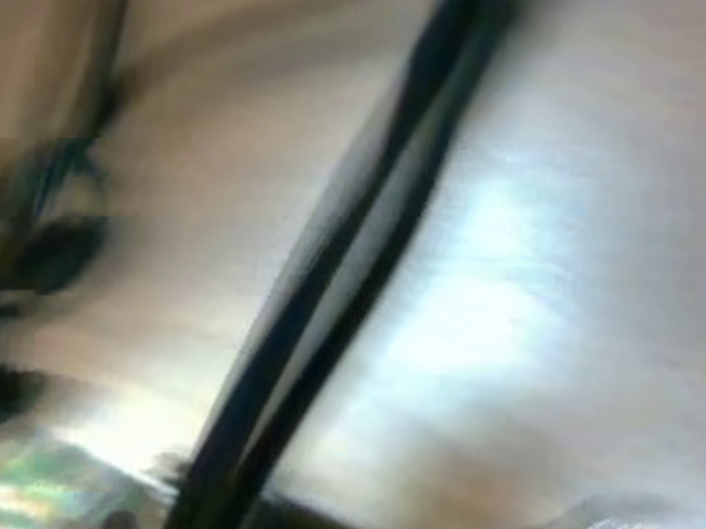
Compare the depth of point 261,8 and point 399,441. Which is farther? Answer: point 399,441
If I'm looking through this camera, how far away is point 387,313? Measure in mm. Roughly is fine. Answer: 312
What's the range from the camera to point 662,453? Measure in mm. Roughly is fine. Answer: 262
